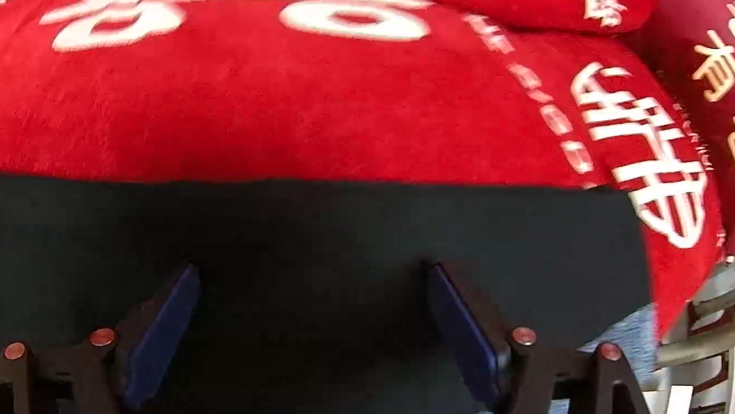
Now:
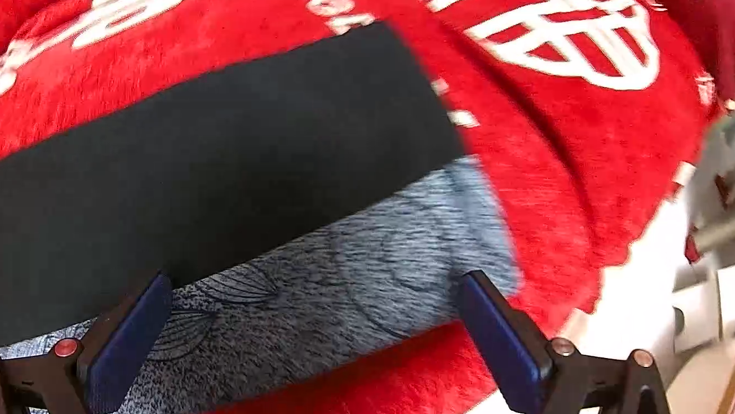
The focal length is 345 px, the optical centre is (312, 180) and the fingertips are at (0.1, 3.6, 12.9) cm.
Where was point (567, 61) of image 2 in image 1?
[662, 219]
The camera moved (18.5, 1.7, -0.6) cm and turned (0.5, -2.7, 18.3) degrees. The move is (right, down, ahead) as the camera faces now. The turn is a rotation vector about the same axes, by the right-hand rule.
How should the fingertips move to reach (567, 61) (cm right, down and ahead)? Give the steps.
Match in image 1: (662, 219)
Lens distortion: too large to triangulate
Depth by eye ≈ 21.4 cm
Right of the camera ≈ 21.1 cm
Down from the camera ≈ -9.8 cm
From the fingertips = (right, down, depth) − fingertips = (21.1, -9.8, 21.4) − (0.1, 3.6, 12.9) = (21.0, -13.4, 8.5) cm
Between the fingers? no
